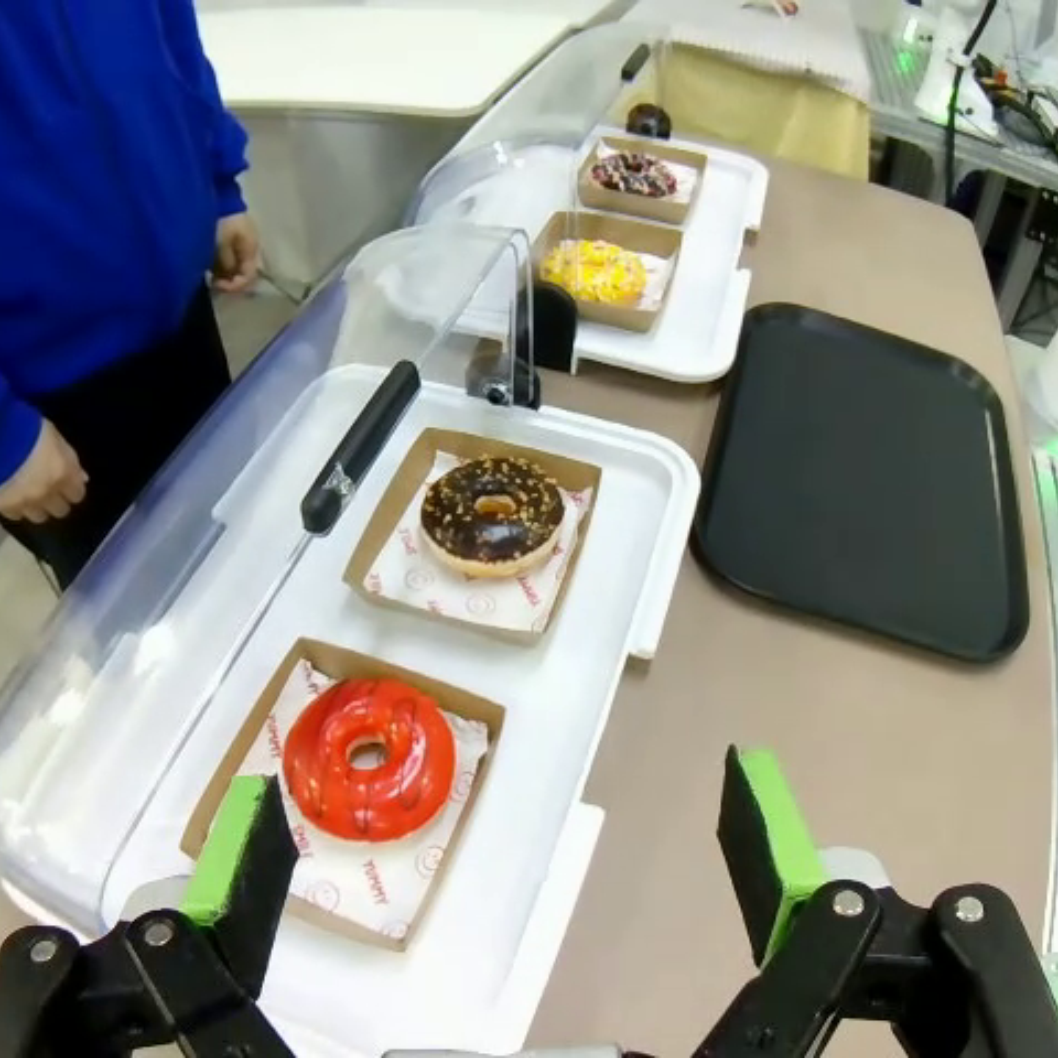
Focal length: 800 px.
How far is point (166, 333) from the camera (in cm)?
76.7
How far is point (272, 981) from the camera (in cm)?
36.1
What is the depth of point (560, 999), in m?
0.355
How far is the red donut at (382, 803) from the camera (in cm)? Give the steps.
Physical size ≈ 9.1 cm
Opposite edges: (283, 760), (455, 760)
Apparent size = 455 − 283 = 172 px
Depth = focal length × physical size ÷ apparent size = 800 × 9.1 ÷ 172 = 42.3 cm
